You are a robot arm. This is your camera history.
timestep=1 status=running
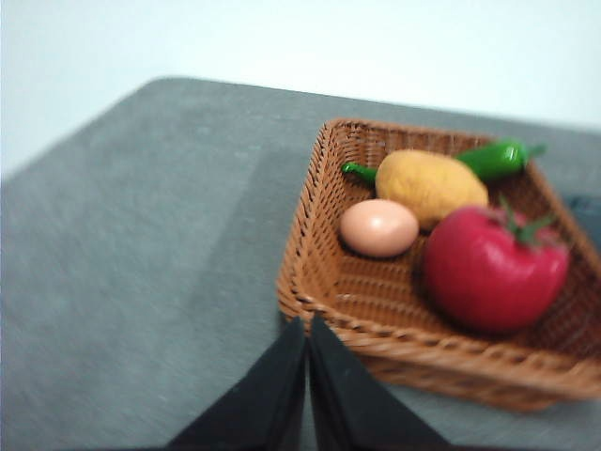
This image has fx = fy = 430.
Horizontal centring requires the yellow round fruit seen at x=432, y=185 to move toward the left.
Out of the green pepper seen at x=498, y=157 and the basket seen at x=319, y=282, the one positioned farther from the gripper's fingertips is the green pepper.
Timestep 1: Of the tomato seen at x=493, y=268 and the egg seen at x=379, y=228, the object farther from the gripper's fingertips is the egg.
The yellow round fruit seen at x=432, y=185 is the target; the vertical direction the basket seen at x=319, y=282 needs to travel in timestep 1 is up.
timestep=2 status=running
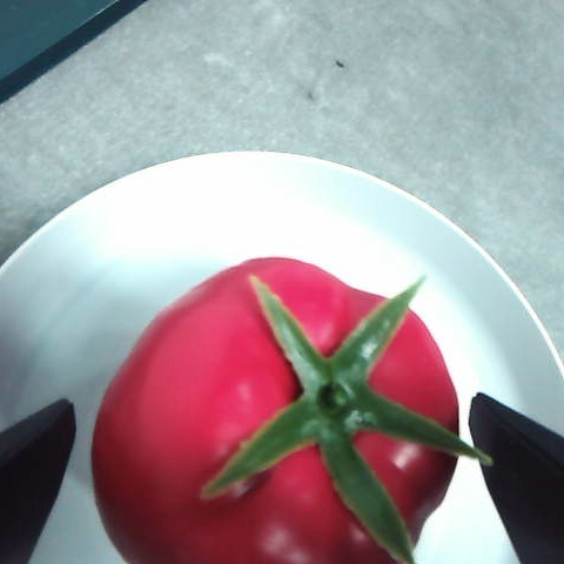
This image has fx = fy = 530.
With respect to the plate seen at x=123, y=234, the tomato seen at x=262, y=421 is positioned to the right in the frame.
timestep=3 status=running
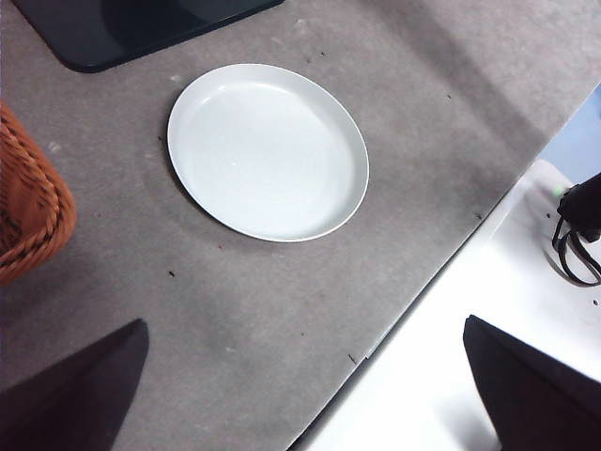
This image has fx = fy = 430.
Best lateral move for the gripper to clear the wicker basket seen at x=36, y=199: right.
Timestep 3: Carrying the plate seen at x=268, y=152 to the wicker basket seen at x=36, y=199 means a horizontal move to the left in the frame.
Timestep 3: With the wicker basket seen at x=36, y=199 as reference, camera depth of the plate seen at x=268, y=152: farther.
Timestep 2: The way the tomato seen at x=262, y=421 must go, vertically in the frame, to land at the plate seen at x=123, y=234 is up.
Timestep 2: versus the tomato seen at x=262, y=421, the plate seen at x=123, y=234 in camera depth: farther
